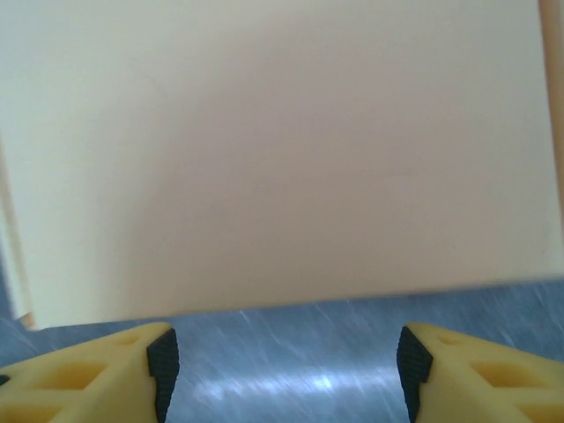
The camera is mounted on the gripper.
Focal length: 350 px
the surface at (367, 347) depth estimate: 12.8 centimetres.
the surface at (18, 334) or the surface at (441, 305) nearer camera: The surface at (441, 305).
Distance (the surface at (18, 334), the surface at (211, 360)): 8.7 centimetres.
